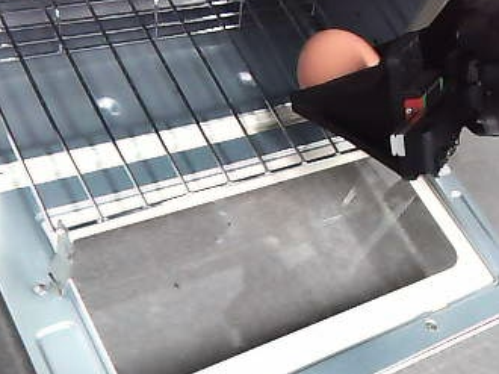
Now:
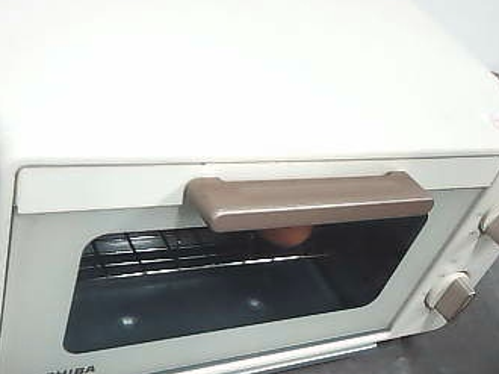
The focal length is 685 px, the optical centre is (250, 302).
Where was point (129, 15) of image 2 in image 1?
out of view
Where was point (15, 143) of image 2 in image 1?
out of view
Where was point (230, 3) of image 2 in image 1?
out of view
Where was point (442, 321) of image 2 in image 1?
hidden
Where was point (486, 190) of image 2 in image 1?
out of view
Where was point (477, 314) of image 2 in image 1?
out of view
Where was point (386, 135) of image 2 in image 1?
out of view
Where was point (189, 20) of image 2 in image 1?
out of view
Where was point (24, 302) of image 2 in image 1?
out of view
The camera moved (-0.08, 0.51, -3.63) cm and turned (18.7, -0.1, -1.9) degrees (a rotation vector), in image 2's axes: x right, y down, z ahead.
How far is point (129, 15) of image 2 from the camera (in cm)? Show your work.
Same point in image 1: out of view, so can't triangulate
Depth by eye ~ 37.2 cm
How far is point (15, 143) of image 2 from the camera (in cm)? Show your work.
Same point in image 1: out of view, so can't triangulate
Depth by eye ~ 26.3 cm
